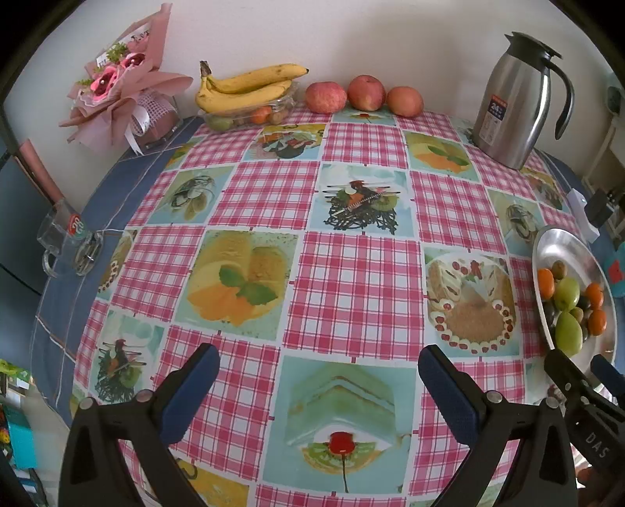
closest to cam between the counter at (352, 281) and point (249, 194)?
the counter at (352, 281)
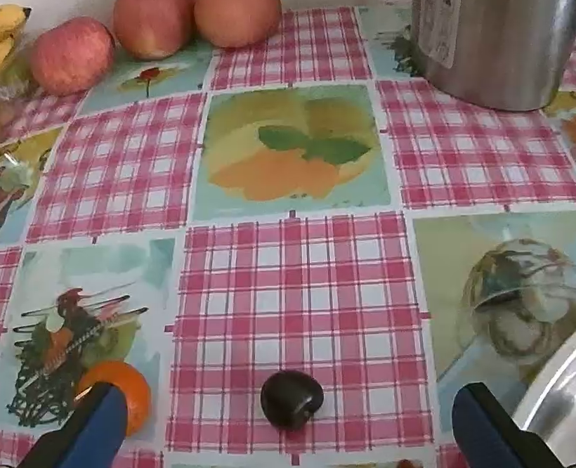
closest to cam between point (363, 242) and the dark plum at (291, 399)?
the dark plum at (291, 399)
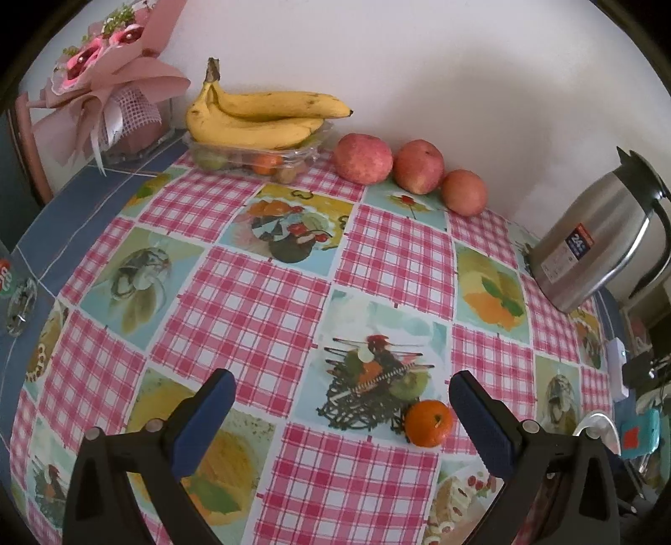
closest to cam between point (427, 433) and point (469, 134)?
point (427, 433)
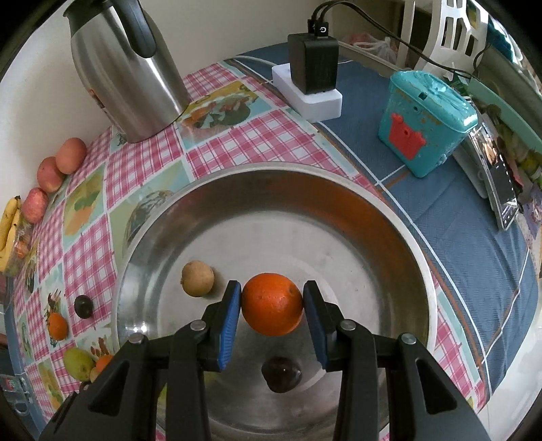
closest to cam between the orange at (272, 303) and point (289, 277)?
the orange at (272, 303)
